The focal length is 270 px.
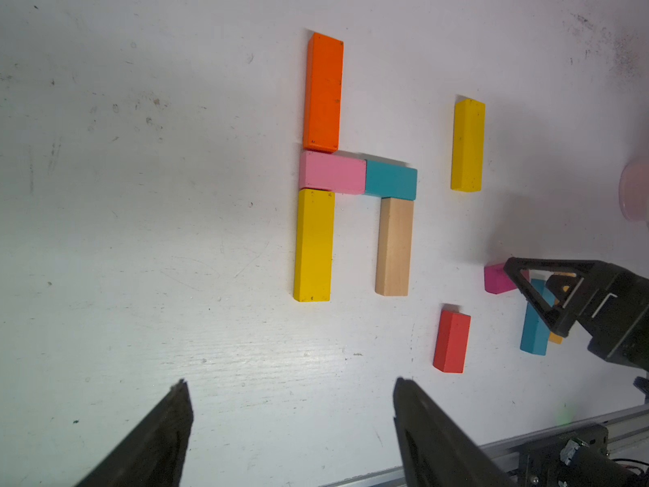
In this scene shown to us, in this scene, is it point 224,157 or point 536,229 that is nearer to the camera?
point 224,157

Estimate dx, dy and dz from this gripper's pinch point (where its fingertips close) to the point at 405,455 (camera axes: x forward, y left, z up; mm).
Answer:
(-1, -36, -17)

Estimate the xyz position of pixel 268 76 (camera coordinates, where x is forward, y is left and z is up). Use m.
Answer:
(0.220, 0.047, 0.130)

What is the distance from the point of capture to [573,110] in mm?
405

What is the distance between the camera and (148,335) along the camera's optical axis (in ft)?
0.626

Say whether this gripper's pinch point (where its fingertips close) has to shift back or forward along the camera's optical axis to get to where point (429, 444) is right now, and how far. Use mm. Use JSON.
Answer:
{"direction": "back", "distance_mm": 17}

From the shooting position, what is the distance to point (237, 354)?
0.724ft

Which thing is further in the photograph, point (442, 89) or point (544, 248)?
point (544, 248)

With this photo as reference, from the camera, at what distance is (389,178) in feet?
0.855

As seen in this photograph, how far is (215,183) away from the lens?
20.6cm

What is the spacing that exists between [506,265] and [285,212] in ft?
0.827

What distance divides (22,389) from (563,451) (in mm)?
601

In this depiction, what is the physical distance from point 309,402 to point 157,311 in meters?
0.154

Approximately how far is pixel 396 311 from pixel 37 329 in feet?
0.955

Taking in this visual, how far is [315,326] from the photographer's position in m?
0.250

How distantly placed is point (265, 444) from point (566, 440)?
0.431 m

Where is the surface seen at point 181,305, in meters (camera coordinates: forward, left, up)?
(0.200, 0.110, -0.045)

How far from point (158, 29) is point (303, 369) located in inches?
10.95

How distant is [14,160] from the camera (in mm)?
153

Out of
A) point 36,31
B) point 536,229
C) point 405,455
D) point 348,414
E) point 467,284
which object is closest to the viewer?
point 405,455

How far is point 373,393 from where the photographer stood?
282 millimetres

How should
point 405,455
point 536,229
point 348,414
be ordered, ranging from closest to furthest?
point 405,455, point 348,414, point 536,229

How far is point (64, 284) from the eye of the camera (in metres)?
0.167

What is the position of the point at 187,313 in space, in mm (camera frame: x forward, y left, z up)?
(202, 107, -50)

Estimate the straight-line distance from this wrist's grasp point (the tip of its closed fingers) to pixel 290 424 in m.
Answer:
0.183

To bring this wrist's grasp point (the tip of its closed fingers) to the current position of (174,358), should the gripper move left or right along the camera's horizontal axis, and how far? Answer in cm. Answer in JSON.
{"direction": "left", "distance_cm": 10.6}

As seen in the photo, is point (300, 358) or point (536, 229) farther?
point (536, 229)
